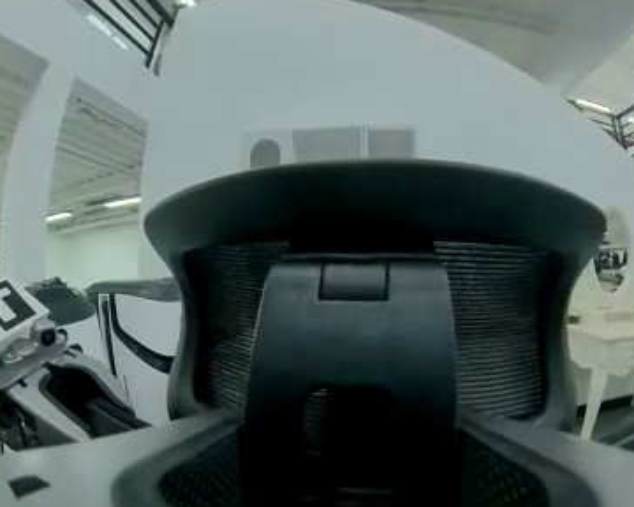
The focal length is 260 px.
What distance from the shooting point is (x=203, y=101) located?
1.854 meters

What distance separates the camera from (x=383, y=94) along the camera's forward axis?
1541 millimetres

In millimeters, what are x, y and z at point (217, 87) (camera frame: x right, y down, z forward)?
(-765, -1256, 1827)

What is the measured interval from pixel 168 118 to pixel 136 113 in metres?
0.277

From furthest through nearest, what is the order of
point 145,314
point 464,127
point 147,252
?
point 147,252 → point 464,127 → point 145,314

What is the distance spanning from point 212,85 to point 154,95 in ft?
2.195

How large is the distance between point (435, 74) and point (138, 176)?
3911 mm

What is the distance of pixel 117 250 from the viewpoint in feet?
14.672

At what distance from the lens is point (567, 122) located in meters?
1.379

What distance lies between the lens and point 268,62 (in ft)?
5.660

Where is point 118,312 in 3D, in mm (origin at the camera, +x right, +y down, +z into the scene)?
(-1031, 280, 1208)

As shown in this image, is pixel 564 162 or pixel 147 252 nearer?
pixel 564 162

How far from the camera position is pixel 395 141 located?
1.447 meters

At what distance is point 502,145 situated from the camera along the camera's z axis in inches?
56.25

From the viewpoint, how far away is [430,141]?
1474 mm

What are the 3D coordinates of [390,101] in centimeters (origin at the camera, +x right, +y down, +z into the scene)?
(43.7, -97.1, 153.2)

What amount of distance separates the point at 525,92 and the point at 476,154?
75.0 centimetres

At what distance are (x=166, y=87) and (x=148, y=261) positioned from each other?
1.490m

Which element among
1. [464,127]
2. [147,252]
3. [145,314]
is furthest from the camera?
[147,252]

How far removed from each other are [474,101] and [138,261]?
2.701 m

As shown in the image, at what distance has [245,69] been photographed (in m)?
1.771

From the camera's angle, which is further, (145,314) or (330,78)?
(330,78)

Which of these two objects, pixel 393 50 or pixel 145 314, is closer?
pixel 145 314
